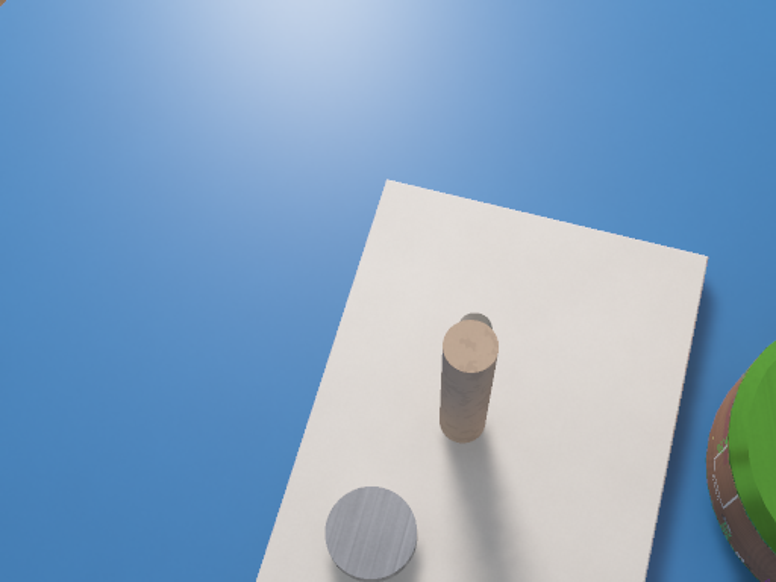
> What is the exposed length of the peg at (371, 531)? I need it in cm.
0.6 centimetres
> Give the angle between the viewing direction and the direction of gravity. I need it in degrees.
23 deg
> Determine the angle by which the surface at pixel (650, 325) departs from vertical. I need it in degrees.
90 deg
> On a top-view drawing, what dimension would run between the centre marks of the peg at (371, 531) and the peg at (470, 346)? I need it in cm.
4.3 centimetres
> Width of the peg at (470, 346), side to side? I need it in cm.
1.4 centimetres
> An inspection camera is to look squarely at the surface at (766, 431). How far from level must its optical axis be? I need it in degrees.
90 deg
